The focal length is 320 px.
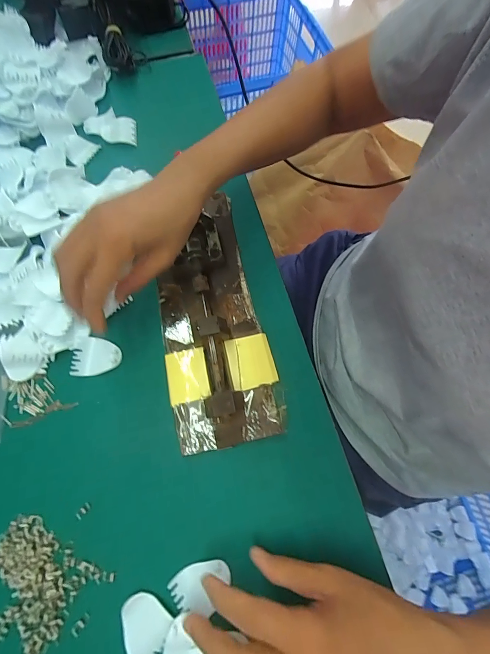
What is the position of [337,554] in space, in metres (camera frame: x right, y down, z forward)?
(0.074, 0.178, 0.284)

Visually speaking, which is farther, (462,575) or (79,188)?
(462,575)

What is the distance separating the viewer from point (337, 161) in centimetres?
64.4

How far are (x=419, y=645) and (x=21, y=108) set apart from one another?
630 mm

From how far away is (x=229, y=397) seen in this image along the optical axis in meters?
0.287

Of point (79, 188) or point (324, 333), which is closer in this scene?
point (79, 188)

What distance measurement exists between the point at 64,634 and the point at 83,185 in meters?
0.424

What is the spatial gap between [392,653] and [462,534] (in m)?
0.917

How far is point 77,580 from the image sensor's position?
302mm

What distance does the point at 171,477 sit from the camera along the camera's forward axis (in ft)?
1.115

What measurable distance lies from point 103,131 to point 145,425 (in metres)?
0.374

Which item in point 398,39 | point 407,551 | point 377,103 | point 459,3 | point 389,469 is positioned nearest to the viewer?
point 459,3

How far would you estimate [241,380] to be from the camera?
33.4 cm

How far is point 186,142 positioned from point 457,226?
0.547 metres

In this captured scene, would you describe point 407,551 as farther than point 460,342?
Yes

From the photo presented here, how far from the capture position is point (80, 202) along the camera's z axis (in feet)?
1.205

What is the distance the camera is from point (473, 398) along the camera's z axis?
0.710 feet

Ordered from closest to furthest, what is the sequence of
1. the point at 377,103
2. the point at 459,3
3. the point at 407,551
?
the point at 459,3
the point at 377,103
the point at 407,551

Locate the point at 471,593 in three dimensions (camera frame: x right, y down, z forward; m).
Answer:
(0.572, 0.662, 0.911)

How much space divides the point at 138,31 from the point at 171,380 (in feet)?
1.645

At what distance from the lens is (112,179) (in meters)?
0.385

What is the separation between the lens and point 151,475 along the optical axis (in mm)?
339

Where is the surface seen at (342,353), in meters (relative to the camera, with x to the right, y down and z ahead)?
(0.119, 0.028, 0.402)
